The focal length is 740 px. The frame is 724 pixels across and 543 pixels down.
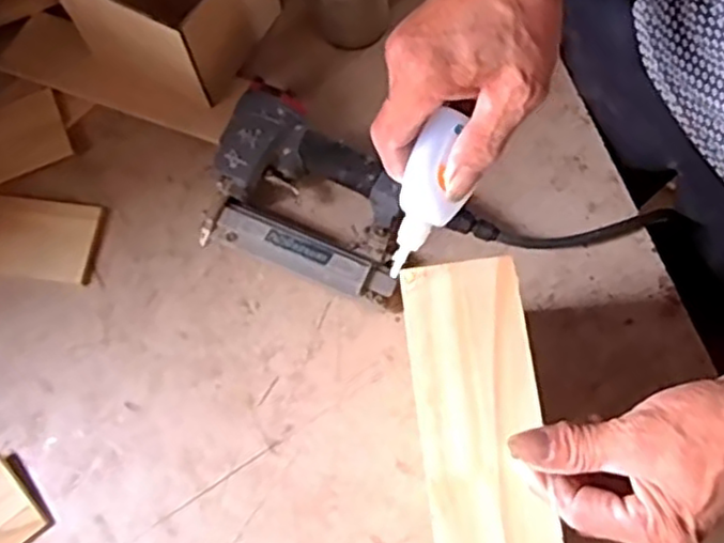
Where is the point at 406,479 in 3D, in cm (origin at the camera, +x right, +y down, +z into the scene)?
(3.8, 16.6, 60.2)

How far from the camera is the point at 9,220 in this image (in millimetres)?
678

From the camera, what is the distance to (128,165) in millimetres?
690

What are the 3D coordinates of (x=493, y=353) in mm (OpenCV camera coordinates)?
(78, 48, 432)

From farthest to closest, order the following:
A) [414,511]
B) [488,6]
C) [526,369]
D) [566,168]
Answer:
1. [566,168]
2. [414,511]
3. [526,369]
4. [488,6]

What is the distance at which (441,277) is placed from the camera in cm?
44.1

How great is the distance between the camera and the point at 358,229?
2.135ft

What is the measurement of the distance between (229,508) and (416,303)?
270 mm

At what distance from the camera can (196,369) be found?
63.4cm

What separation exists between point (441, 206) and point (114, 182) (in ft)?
1.250

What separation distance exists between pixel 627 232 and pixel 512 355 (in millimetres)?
261

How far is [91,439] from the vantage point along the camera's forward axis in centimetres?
63.3

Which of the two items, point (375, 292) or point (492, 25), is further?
point (375, 292)

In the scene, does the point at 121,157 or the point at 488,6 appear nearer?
the point at 488,6

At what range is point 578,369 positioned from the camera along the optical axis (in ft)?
2.003

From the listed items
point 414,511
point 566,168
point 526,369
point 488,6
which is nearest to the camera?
point 488,6

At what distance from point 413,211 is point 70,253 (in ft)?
1.220

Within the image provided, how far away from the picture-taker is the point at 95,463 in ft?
2.051

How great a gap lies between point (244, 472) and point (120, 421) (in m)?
0.112

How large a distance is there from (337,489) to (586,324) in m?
0.245

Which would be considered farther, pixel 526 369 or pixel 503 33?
pixel 526 369

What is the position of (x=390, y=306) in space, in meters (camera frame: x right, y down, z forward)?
(0.026, 0.029, 0.626)

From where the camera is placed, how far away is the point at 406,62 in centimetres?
38.1
